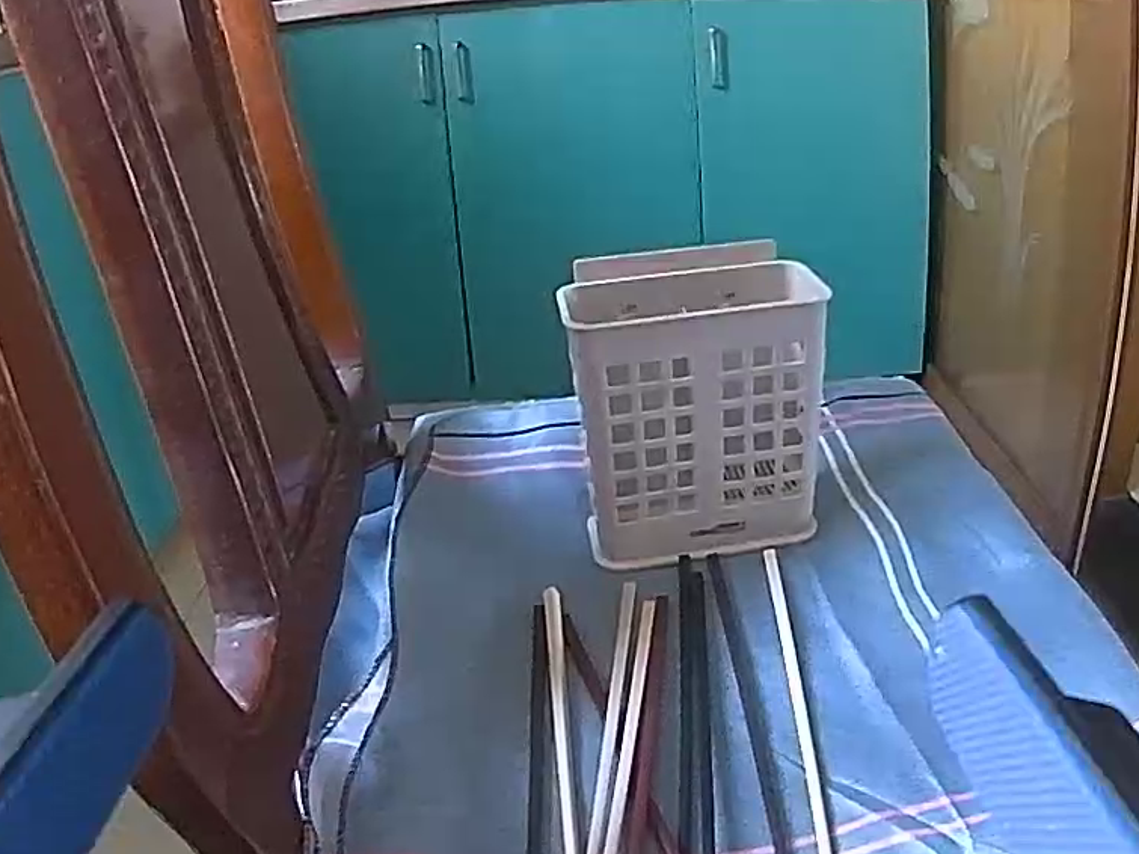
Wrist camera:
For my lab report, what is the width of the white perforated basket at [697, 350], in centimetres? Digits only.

11.2

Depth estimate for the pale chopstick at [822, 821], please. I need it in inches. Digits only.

11.5

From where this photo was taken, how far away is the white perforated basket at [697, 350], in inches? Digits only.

15.8

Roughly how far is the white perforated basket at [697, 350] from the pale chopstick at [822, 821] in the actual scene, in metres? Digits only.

0.205

